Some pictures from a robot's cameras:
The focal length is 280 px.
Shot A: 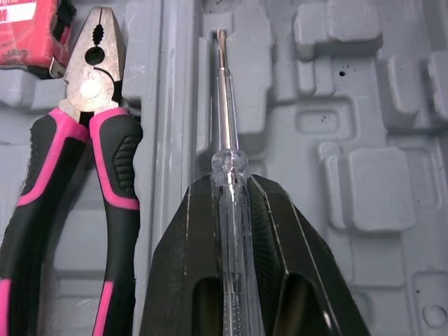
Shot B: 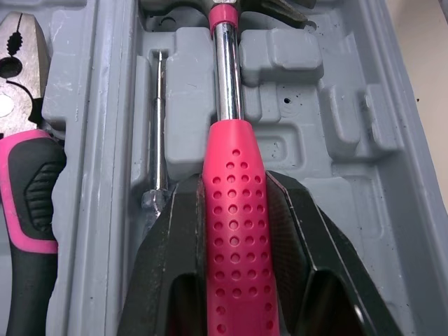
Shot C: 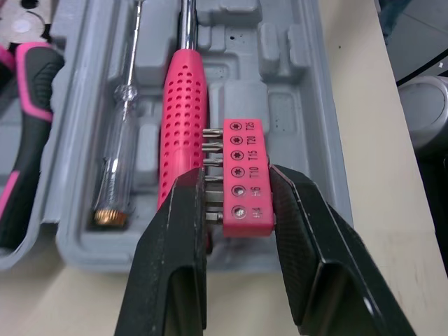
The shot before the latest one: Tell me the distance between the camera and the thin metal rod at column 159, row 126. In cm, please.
About 10.8 cm
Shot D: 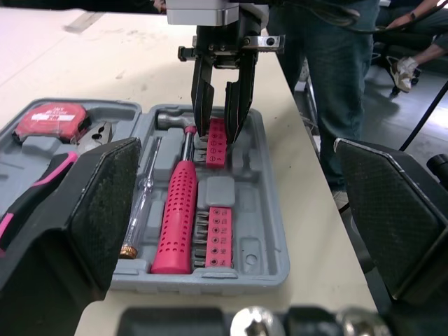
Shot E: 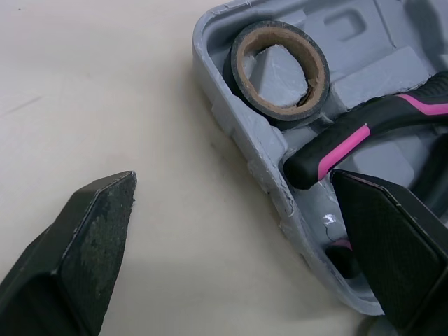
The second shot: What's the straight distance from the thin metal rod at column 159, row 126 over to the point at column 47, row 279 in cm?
About 6.5 cm
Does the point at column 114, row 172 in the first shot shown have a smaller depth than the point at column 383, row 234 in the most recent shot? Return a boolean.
False
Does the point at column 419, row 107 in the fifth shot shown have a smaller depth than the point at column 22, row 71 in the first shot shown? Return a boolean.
True
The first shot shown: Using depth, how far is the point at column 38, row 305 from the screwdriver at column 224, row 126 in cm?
About 11.5 cm
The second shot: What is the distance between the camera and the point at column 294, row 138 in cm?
About 11.4 cm
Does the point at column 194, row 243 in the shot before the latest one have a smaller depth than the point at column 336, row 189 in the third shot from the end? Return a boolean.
False
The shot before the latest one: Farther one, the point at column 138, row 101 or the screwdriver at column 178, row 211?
The point at column 138, row 101
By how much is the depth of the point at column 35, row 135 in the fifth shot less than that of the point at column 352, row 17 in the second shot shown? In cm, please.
3.1 cm
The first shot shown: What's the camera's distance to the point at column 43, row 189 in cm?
About 11.1 cm
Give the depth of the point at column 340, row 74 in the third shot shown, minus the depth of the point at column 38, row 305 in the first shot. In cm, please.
4.1 cm
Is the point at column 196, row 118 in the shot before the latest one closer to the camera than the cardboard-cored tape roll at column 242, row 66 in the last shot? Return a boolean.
False
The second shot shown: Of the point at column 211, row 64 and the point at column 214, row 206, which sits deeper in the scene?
The point at column 211, row 64
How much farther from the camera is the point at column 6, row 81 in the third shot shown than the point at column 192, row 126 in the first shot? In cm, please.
2.3 cm
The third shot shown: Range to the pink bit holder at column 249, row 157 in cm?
About 10.1 cm
